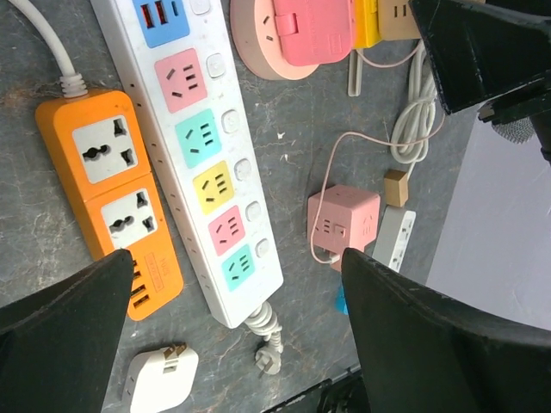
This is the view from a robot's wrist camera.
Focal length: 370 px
does the gripper need to shift right to line up with the orange power strip at (115, 198)
no
Along the approach direction, how far is the long white power strip at (201, 145) past the fingertips?
12.7 centimetres
Suppose you drive the end effector forward by 5.5 centimetres. Would you still come up short of the orange power strip at (115, 198)?
yes
What's the lateral misalignment of the small white adapter at (158, 379) relative to the jaws?
6.9 centimetres left
Is the separation between the pink cube socket at (343, 218) and the tool tip below 10 centimetres?
no
Is the pointing axis of your fingers within 4 centimetres of the long white power strip at (201, 145)?
no
